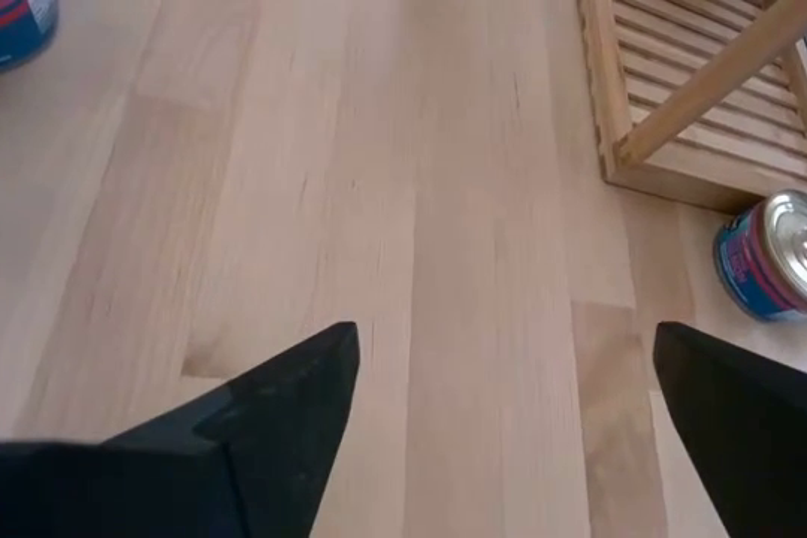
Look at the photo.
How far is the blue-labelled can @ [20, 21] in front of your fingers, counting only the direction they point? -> The forward offset of the blue-labelled can @ [20, 21] from the gripper's fingertips along the tool axis is 4.9 inches.
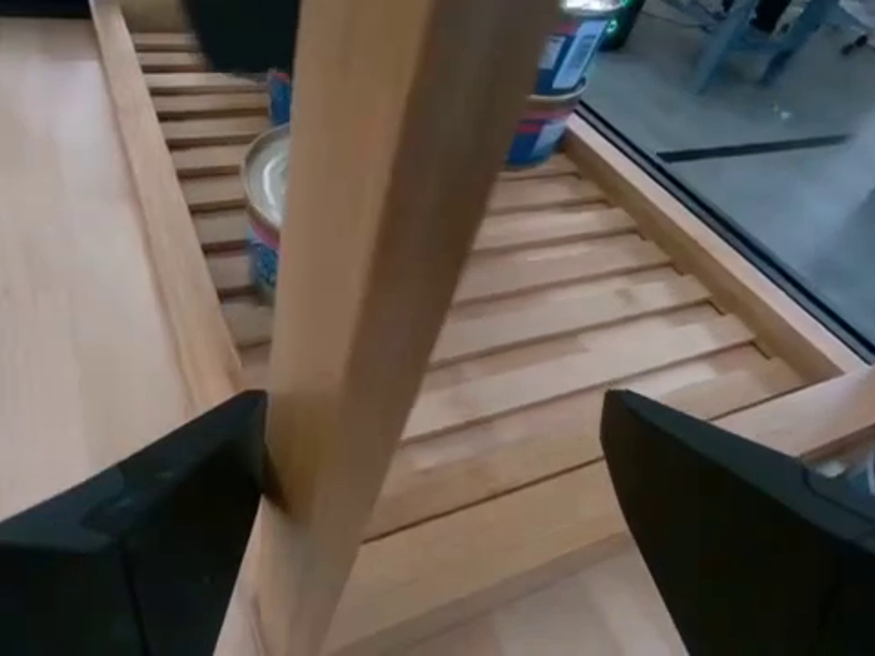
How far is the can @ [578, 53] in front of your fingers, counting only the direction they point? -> The forward offset of the can @ [578, 53] from the gripper's fingertips along the tool axis is 8.6 inches.
